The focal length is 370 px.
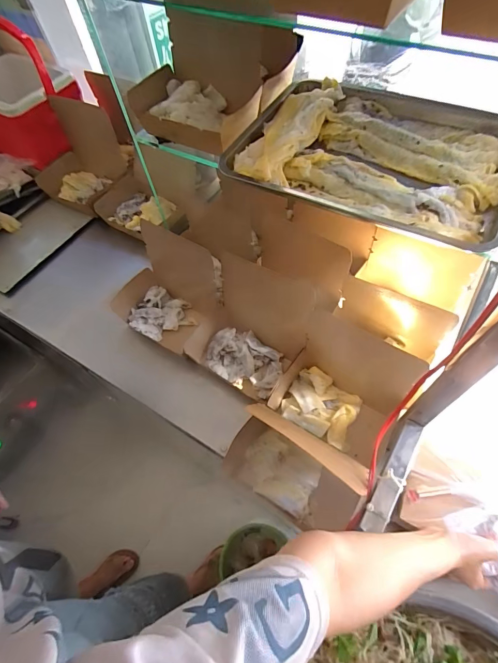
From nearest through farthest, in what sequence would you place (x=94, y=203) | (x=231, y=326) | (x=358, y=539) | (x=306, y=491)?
(x=358, y=539) < (x=306, y=491) < (x=231, y=326) < (x=94, y=203)

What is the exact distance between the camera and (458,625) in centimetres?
38.7

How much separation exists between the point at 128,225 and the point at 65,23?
26.08 inches

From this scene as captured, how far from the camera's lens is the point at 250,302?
2.164ft

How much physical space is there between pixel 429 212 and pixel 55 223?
0.87 m

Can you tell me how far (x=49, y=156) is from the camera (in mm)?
952

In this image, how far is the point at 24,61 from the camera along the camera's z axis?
95.1cm

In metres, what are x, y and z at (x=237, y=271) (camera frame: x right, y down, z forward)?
(-0.020, -0.102, 0.617)

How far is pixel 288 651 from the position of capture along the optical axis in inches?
8.77

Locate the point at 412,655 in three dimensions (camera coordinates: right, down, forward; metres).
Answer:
(0.169, 0.333, 0.378)

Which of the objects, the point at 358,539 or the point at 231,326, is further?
the point at 231,326

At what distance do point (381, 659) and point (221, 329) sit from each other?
51.0 cm

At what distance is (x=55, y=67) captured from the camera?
0.87m

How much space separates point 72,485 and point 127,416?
290 millimetres

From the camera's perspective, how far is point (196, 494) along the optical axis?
1.33m

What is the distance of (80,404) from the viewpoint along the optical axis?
4.319 feet

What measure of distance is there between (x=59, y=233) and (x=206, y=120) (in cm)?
54.8

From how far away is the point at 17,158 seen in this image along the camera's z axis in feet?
3.10

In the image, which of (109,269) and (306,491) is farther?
(109,269)

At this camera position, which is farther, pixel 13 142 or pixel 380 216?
pixel 13 142

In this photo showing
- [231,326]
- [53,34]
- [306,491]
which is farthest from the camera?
[53,34]

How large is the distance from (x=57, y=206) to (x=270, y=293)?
2.161 feet

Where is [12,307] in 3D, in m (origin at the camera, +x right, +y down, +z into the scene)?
(-0.519, -0.053, 0.808)
